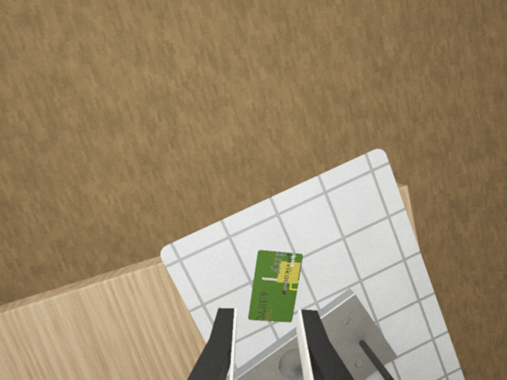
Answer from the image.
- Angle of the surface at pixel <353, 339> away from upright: 90 deg
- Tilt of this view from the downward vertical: 12 deg
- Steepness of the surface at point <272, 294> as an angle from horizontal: 0 deg
